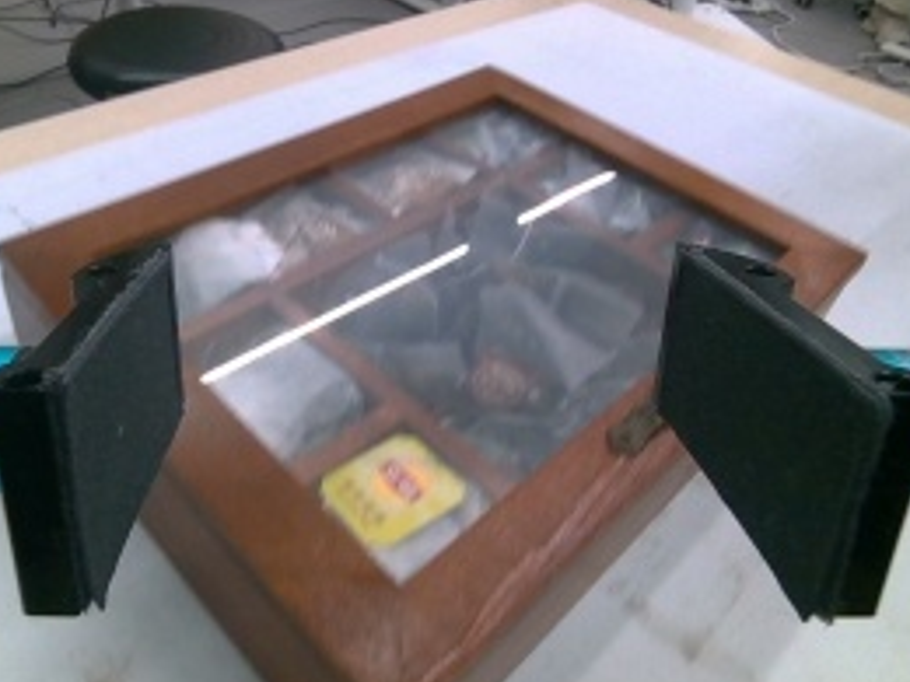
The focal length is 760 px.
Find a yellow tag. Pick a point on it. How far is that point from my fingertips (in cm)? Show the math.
Where the fingertips would meet: pixel (418, 336), depth ≈ 11.4 cm
Yellow tag: pixel (393, 487), depth ≈ 20.2 cm
Ahead = object depth - fingertip depth = 20.2 - 11.4 = 8.8 cm
Right of the fingertips ≈ 0.1 cm
Down from the fingertips ≈ 4.6 cm
Total distance = √(ahead² + right² + down²) = √(8.8² + 0.1² + 4.6²) = 9.9 cm
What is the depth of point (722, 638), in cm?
23.2
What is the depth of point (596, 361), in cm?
24.8
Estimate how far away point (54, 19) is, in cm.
221.5
